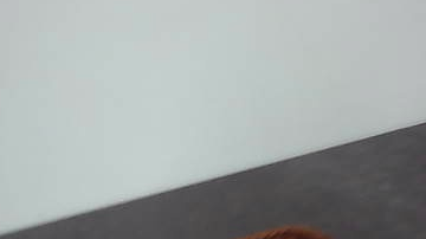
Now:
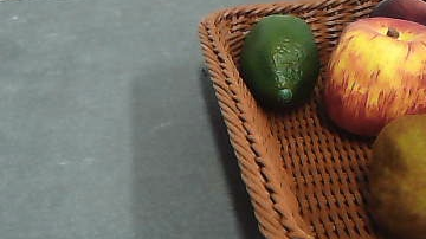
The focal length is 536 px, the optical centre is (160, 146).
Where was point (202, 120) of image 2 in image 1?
out of view
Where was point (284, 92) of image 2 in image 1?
out of view
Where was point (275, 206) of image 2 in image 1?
out of view
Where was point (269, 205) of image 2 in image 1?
out of view
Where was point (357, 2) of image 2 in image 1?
out of view
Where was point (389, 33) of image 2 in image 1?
out of view
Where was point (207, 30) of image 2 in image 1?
out of view
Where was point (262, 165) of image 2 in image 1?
out of view
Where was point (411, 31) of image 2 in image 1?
out of view
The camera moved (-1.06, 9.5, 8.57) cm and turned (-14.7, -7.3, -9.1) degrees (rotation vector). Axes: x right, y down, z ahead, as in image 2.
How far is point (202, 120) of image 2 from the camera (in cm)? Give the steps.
Same point in image 1: out of view, so can't triangulate
Depth by eye ≈ 41.0 cm
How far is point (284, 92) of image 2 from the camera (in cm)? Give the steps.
Same point in image 1: out of view, so can't triangulate
Depth by eye ≈ 35.8 cm
